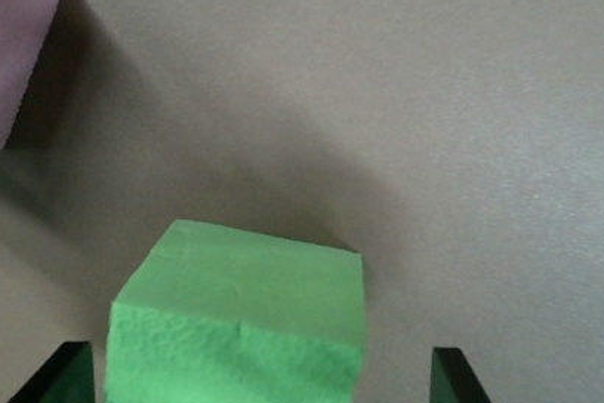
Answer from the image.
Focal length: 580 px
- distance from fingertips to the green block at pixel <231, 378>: 3.9 cm
